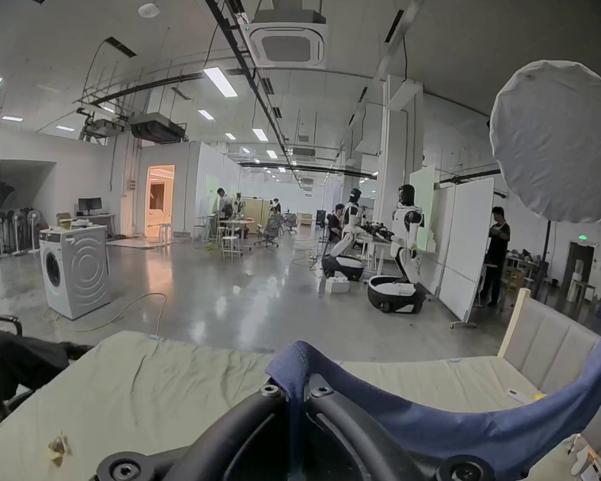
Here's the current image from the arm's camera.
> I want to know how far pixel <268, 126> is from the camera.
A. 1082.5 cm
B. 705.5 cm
B
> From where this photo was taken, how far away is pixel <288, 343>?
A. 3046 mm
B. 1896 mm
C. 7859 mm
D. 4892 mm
B
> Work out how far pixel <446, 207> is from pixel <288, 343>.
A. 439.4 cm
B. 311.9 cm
B
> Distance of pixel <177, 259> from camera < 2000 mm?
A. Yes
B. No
B
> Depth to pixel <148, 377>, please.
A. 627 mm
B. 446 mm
A
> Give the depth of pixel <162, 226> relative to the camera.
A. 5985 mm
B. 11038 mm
A
